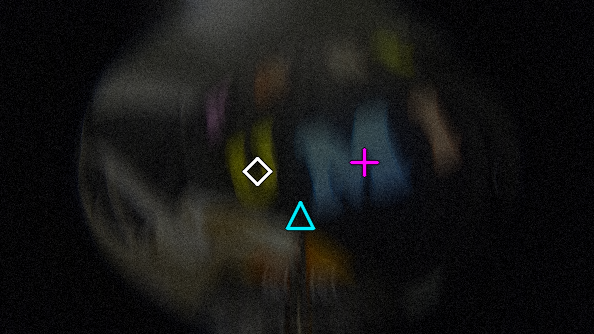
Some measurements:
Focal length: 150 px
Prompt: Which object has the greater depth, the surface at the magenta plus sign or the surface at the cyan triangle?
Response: The surface at the cyan triangle

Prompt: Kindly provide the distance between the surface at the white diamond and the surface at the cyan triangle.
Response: 27.6 cm

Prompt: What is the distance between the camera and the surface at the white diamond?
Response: 61.1 cm

